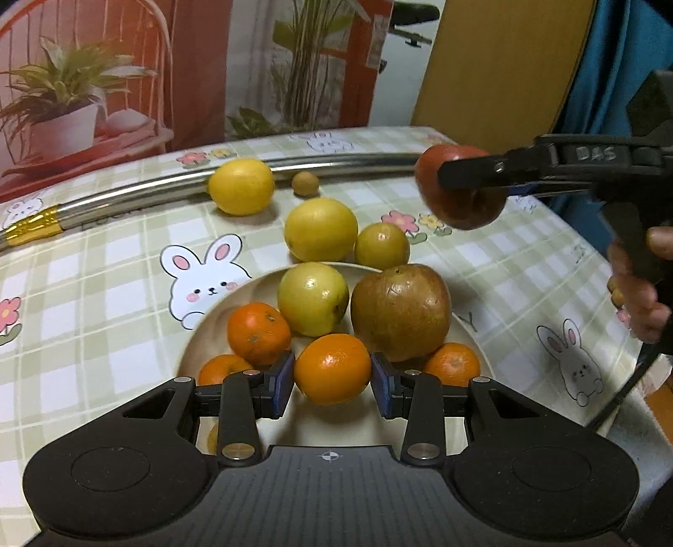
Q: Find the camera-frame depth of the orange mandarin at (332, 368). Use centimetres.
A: 13
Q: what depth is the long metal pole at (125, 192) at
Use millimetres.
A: 253
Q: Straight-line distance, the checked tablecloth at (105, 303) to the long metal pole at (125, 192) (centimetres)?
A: 12
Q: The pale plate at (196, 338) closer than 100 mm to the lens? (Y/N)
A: N
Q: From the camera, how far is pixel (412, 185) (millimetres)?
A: 388
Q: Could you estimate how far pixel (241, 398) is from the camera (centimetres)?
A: 9
